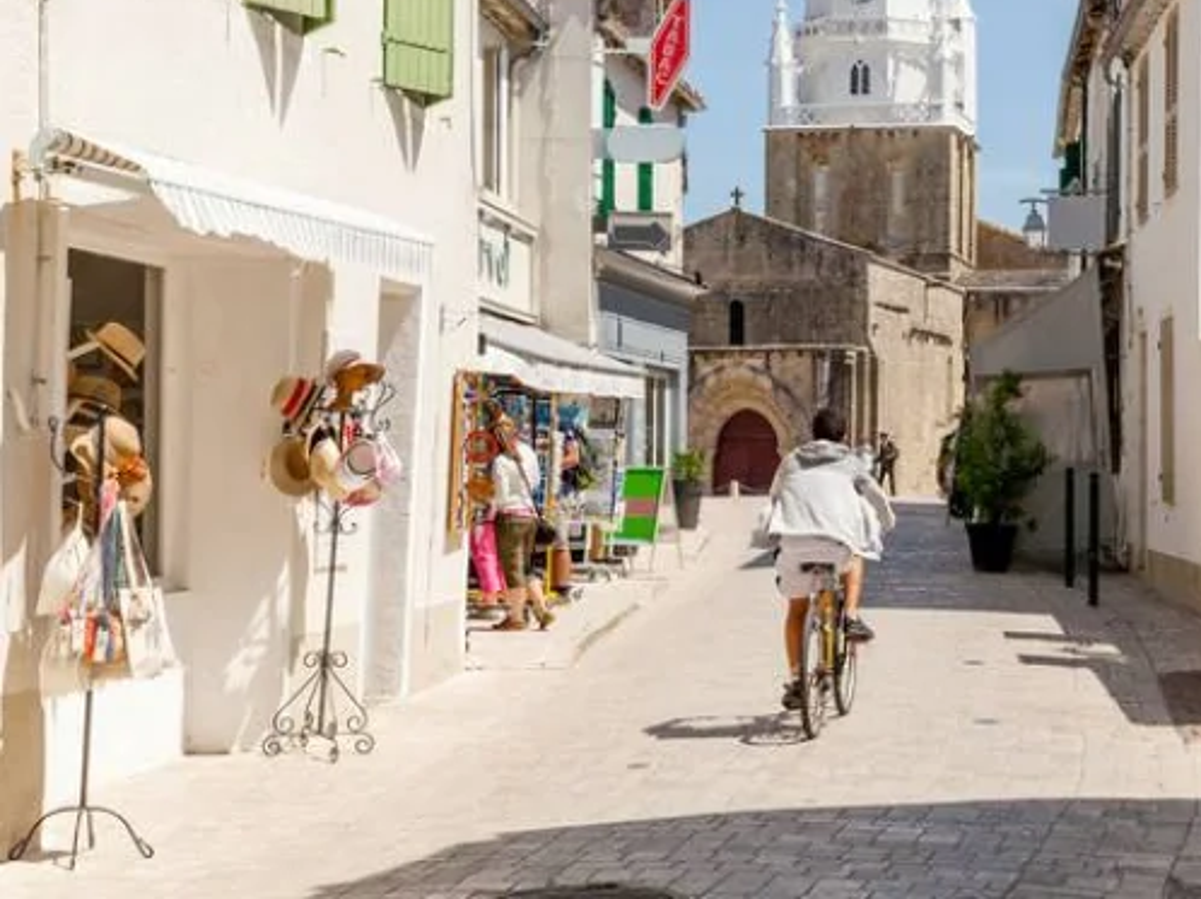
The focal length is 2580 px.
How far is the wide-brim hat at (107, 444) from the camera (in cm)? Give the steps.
Edge pixels: (68, 446), (143, 446)
Physical span ~ 26.7 cm
Span in pixels = 143 - 68 = 75 px
Depth = focal length * physical span / span in pixels = 2580 * 26.7 / 75 = 918.5 cm
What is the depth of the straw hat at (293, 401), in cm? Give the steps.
Edge pixels: (292, 376), (292, 425)
Physical span ~ 22.0 cm
Span in pixels = 425 - 376 = 49 px
Depth = focal length * physical span / span in pixels = 2580 * 22.0 / 49 = 1158.4 cm
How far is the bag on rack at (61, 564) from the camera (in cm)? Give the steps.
Edge pixels: (81, 520), (48, 620)
Physical span ~ 35.9 cm
Span in pixels = sqrt((81 - 48)**2 + (620 - 520)**2) = 105 px
Depth = focal length * physical span / span in pixels = 2580 * 35.9 / 105 = 882.1 cm
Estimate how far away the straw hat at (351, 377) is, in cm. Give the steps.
Edge pixels: (348, 350), (348, 411)
Physical span ~ 27.8 cm
Span in pixels = 411 - 350 = 61 px
Depth = focal length * physical span / span in pixels = 2580 * 27.8 / 61 = 1175.8 cm
